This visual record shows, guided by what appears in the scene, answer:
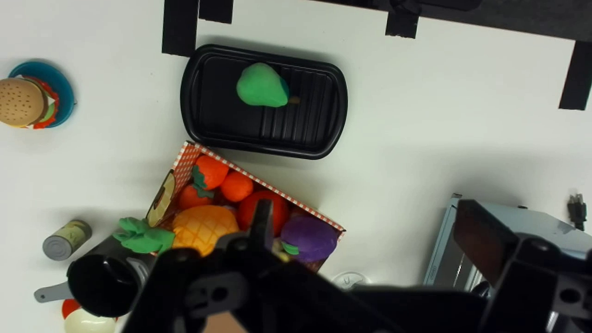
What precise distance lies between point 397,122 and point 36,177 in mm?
606

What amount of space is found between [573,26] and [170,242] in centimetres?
172.1

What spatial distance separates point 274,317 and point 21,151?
2.060ft

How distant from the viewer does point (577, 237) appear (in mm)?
517

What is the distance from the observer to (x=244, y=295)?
0.382ft

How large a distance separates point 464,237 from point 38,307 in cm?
75.7

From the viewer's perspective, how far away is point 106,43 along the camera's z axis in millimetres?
513

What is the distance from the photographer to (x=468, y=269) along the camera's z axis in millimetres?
533

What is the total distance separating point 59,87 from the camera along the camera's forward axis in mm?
517

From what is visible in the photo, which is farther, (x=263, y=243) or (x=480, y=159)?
(x=480, y=159)

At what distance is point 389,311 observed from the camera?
0.09 m

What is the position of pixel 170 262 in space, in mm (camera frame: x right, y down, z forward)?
(-39, 29, 104)

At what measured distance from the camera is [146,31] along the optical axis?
51.3 centimetres

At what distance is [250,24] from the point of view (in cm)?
52.0

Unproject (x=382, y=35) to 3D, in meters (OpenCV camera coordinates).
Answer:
(0.134, -0.210, 0.539)

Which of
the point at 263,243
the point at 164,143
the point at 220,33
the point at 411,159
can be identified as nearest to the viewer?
the point at 263,243

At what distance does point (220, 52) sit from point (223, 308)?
45.7cm

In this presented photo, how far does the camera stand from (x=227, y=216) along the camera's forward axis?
50.4 cm

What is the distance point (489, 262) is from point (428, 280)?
56.0cm

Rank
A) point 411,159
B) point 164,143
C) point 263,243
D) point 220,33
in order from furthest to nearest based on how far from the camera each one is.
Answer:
point 411,159 > point 164,143 > point 220,33 > point 263,243

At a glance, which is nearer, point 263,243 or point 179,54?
point 263,243

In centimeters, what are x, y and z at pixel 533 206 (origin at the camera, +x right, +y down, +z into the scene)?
(44.5, 7.3, 64.1)

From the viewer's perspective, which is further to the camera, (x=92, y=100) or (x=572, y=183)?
(x=572, y=183)
